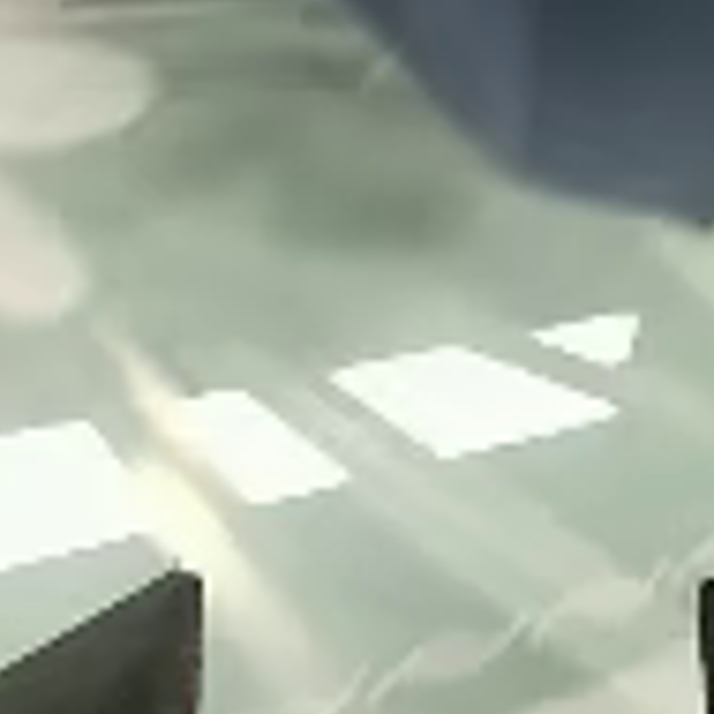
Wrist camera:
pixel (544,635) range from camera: 12 inches
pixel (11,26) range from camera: 8 inches
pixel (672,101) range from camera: 10 inches
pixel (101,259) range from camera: 9 inches
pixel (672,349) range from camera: 12 inches
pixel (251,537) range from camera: 10 inches
